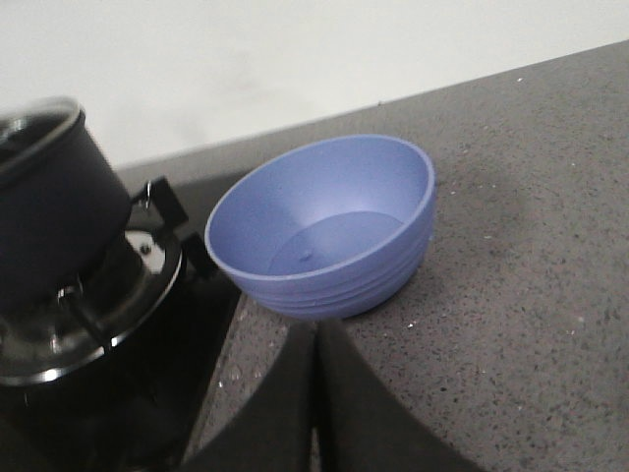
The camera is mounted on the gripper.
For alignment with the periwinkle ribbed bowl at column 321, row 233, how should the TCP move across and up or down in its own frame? 0.6 cm to the right and 6.2 cm down
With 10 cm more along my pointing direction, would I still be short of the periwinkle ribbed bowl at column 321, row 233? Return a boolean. True
